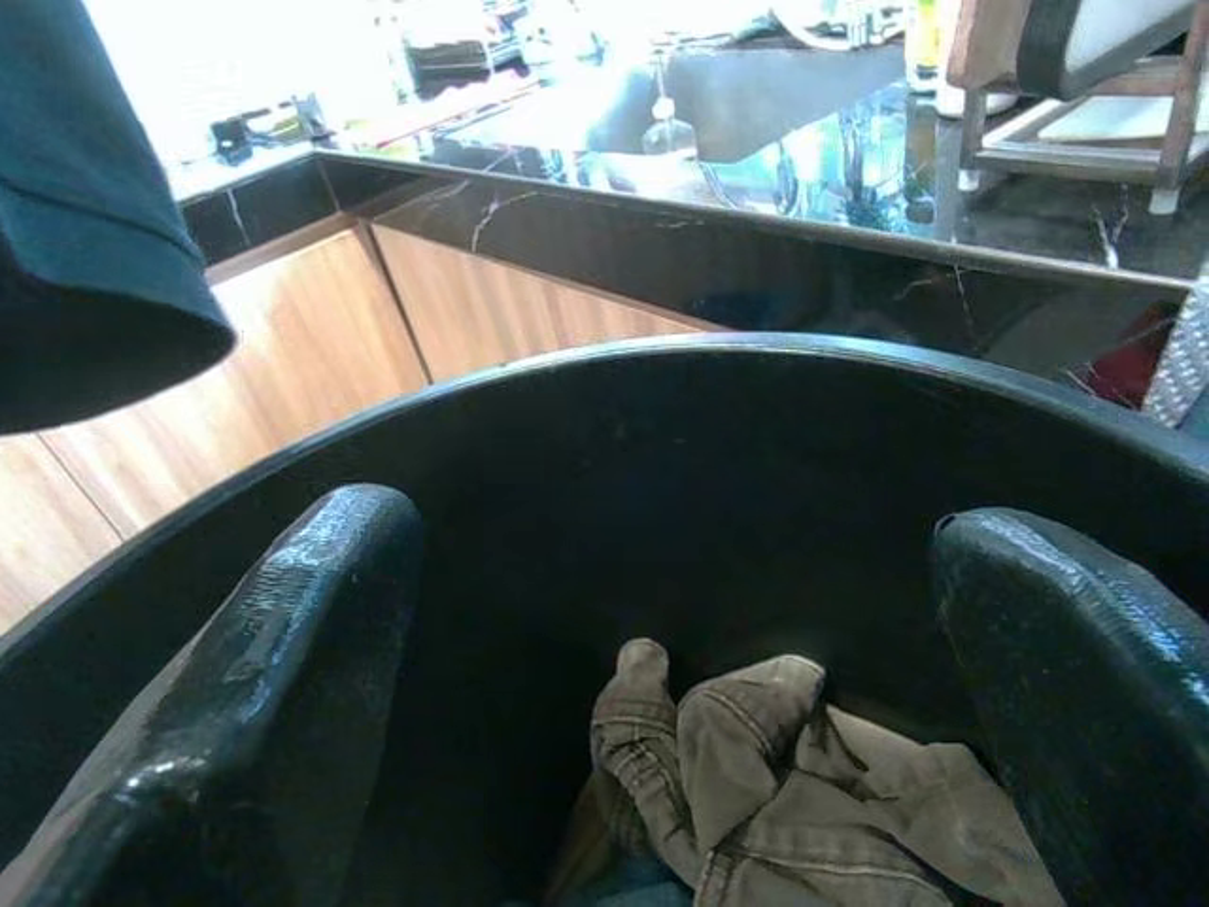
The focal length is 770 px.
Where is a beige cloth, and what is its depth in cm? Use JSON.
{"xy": [775, 798], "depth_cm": 27.1}
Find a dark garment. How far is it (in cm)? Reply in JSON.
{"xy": [110, 316], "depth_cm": 18.1}
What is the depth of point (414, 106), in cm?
128.8
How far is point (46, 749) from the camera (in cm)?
18.1
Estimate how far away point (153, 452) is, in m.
1.215
